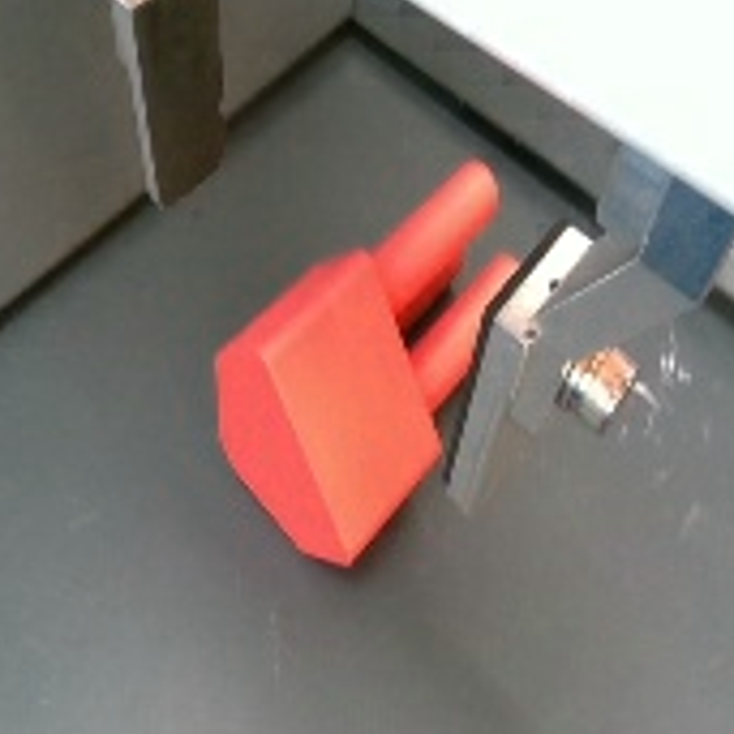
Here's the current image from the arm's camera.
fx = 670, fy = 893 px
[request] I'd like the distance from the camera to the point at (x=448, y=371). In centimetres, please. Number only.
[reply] 21.2
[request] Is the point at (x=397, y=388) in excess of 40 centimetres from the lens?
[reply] No.
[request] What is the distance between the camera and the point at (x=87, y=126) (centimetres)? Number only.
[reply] 24.6
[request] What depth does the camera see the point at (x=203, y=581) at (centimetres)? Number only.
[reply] 19.8
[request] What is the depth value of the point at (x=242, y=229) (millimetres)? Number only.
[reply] 266
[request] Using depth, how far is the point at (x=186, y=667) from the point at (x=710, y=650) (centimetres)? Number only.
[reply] 15.2
